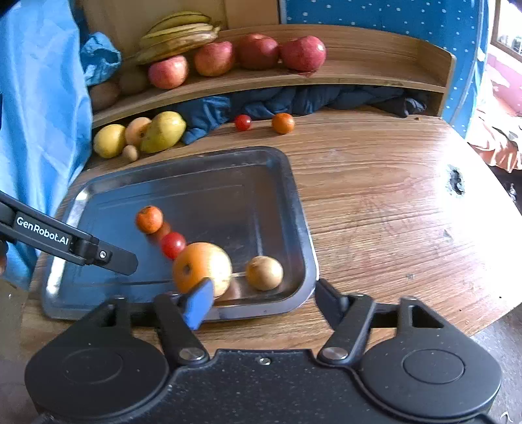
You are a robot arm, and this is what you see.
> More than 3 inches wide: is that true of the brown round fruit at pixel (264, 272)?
No.
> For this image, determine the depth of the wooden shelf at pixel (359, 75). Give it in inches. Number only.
12.0
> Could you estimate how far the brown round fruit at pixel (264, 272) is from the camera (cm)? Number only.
18.2
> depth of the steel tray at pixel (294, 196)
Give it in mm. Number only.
236
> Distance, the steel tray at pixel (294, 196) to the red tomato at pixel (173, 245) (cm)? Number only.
12.3
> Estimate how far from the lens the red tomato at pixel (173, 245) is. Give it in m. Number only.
0.208
